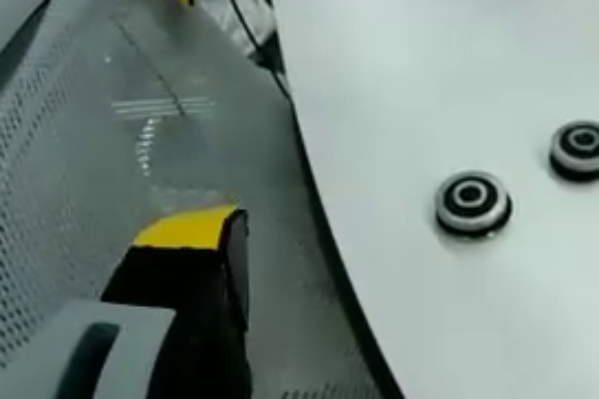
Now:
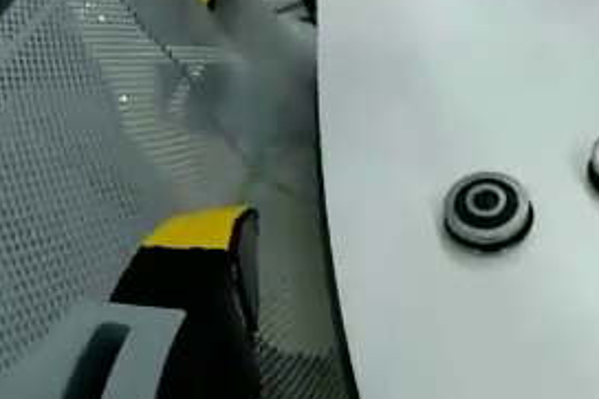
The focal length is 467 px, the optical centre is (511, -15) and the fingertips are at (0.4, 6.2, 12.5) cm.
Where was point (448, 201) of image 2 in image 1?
[437, 197]
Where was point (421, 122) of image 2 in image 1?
[400, 134]
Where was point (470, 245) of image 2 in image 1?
[459, 233]
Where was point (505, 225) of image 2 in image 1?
[488, 213]
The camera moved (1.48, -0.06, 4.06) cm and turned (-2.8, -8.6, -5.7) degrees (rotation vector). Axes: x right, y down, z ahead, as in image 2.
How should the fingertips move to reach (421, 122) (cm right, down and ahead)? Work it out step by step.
Same point in image 1: (400, 134)
Lens distortion: too large to triangulate
Estimated depth ≈ 28.2 cm
Right of the camera ≈ -5.7 cm
Down from the camera ≈ 8.6 cm
From the fingertips = (right, down, depth) − fingertips = (-5.7, 8.6, 28.2) − (0.4, 6.2, 12.5) = (-6.1, 2.4, 15.7) cm
Would closing now pinch that exact spot? no
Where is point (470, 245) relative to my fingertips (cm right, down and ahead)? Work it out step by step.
Same point in image 1: (459, 233)
Lens distortion: noticeable, but triangulation still works here
Without the rotation = (459, 233) rotated by (2.8, 8.6, 5.7) degrees = (507, 200)
Disparity in y = 200 − 245 = -45 px
Pixels from centre = 200 − (-15) = 215 px
Depth = (focal length × move down − pixels from centre × move ahead) ÷ disparity = (467 × (-0.06) − 215 × 4.06) ÷ (-45) = (-28.02 − 872.9) ÷ (-45) = -900.92 ÷ (-45) = 20.0 cm
Right of the camera ≈ -2.0 cm
Down from the camera ≈ 12.5 cm
From the fingertips = (right, down, depth) − fingertips = (-2.0, 12.5, 20.0) − (0.4, 6.2, 12.5) = (-2.4, 6.3, 7.5) cm
Would closing now pinch that exact spot? no
